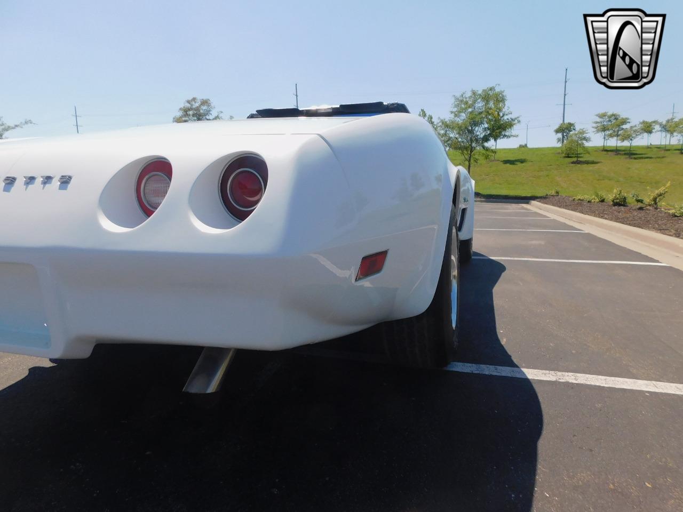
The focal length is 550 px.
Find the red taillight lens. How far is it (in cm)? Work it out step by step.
Location: (243, 185)
Edges: (234, 217), (252, 155)
Apparent size = √((252 − 234)² + (217 − 155)²) = 65 px
Actual size ≈ 14.6 cm
Distance = focal length × actual size / apparent size = 550 × 14.6 / 65 = 123.5 cm
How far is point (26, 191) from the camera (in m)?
1.32
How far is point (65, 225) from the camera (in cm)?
125.9
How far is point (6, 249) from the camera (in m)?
1.29
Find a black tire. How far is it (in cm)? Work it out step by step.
Location: (432, 322)
Edges: (412, 366), (454, 207)
Apparent size = √((454 − 412)² + (366 − 207)²) = 164 px
Actual size ≈ 53.2 cm
Distance = focal length × actual size / apparent size = 550 × 53.2 / 164 = 178.4 cm
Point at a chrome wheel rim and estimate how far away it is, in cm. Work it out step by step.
Location: (453, 278)
Edges: (453, 226), (453, 329)
Apparent size = 329 − 226 = 103 px
Actual size ≈ 37.5 cm
Distance = focal length × actual size / apparent size = 550 × 37.5 / 103 = 200.2 cm
